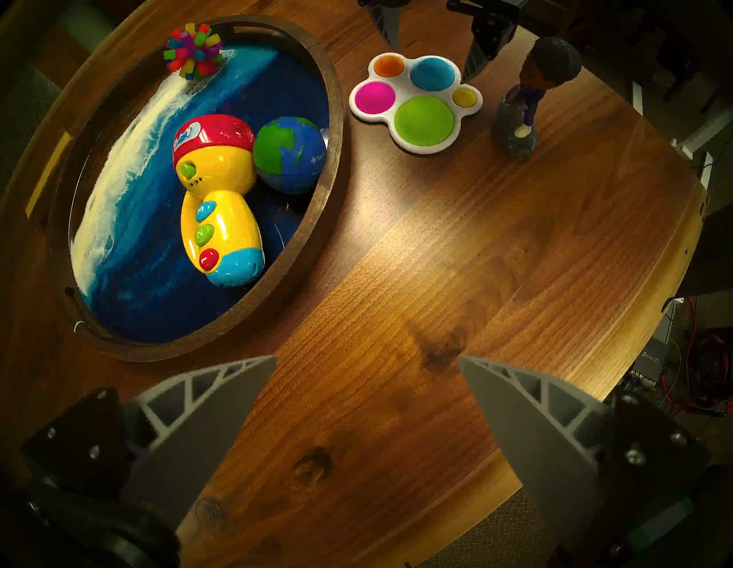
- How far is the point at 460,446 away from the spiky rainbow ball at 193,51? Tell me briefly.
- Roughly 20.1 inches.
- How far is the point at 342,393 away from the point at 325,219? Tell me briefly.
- Roughly 6.3 inches.
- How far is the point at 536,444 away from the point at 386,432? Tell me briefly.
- Roughly 8.0 inches.
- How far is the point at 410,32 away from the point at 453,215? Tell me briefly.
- Roughly 9.8 inches.
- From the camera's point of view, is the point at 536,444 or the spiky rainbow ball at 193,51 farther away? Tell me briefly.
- That would be the spiky rainbow ball at 193,51.
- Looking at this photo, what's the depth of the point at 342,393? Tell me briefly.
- I'd estimate 10.0 inches.
